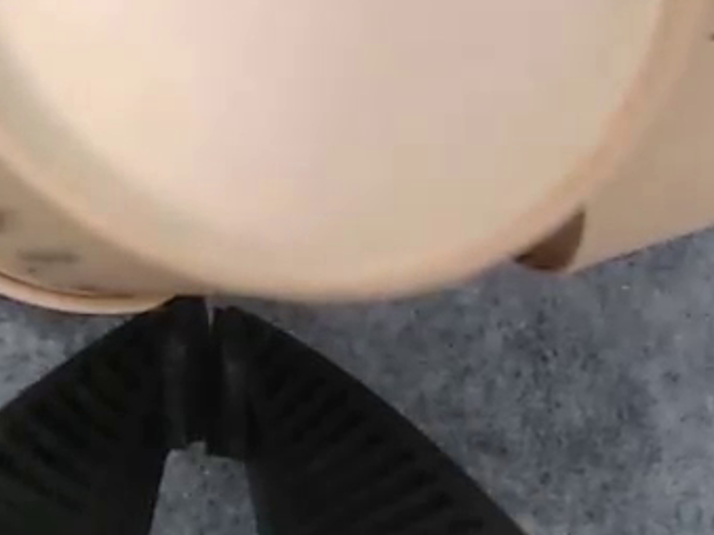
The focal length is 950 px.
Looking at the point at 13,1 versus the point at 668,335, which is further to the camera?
the point at 668,335

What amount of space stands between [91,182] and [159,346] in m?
0.064

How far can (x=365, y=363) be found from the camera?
0.150 meters

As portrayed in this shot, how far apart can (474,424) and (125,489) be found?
74 millimetres

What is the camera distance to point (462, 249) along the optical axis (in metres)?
0.066

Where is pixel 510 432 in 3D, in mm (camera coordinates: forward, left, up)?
(160, -25, -27)

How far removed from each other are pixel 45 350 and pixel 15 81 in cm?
8.3

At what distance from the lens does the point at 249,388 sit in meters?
0.116

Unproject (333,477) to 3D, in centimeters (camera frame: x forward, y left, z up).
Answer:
(10.2, 0.3, -2.2)

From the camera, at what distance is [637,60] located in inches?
2.74

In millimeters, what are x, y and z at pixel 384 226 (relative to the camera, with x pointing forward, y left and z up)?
(64, -2, 3)

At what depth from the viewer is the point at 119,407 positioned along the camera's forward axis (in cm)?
10.7

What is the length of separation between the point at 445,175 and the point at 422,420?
9.5 cm

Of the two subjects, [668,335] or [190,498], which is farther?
[668,335]

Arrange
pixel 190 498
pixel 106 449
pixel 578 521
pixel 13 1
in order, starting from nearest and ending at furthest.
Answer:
pixel 13 1, pixel 106 449, pixel 190 498, pixel 578 521

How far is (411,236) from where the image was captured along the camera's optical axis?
0.064m

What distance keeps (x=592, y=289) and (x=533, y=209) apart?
0.332ft

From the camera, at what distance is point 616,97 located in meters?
0.069

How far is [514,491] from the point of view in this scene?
162mm

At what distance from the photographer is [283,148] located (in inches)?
2.39

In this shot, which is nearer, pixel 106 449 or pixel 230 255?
pixel 230 255

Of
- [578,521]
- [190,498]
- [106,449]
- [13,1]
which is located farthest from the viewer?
[578,521]
